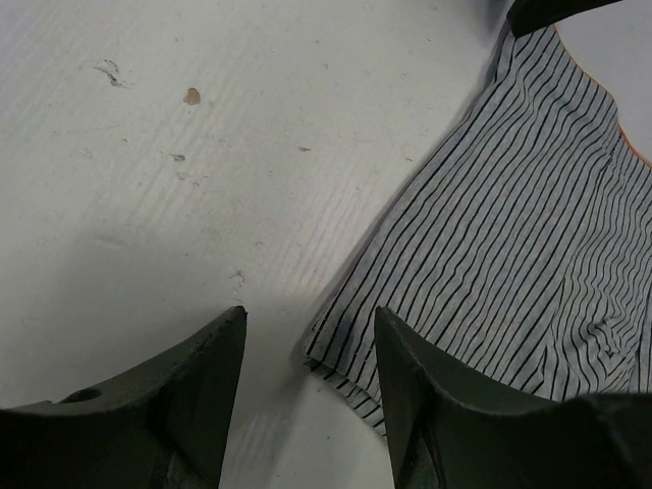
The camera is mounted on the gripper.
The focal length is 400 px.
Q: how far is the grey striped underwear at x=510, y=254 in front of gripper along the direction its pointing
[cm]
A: 5.9 centimeters
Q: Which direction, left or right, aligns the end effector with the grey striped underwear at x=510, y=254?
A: right
